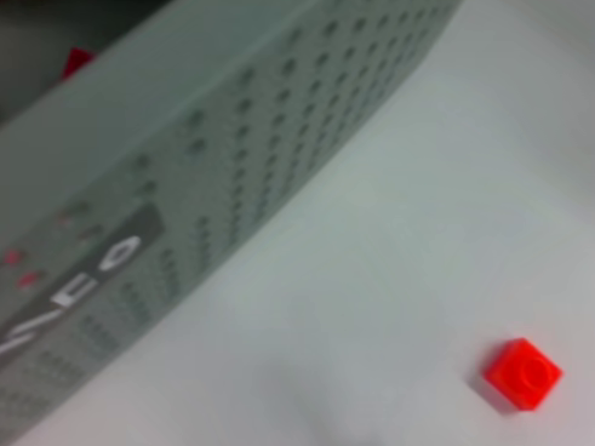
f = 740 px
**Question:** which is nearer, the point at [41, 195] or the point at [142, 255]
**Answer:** the point at [41, 195]

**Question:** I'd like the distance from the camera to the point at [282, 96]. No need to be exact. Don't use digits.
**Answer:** five inches

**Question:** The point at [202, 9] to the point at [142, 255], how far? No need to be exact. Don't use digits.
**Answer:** three inches

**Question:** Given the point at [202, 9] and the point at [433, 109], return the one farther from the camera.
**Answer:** the point at [433, 109]

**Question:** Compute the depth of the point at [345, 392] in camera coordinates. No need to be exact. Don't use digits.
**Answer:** nine inches

